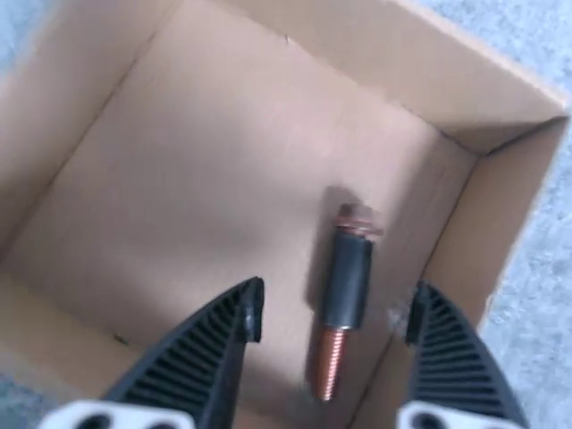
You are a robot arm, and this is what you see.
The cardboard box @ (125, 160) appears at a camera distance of 0.16 metres.
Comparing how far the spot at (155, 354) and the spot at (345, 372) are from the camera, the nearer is the spot at (155, 354).
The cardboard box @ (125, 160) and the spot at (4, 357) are 0.08 metres apart.
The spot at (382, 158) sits 0.18 metres from the camera.
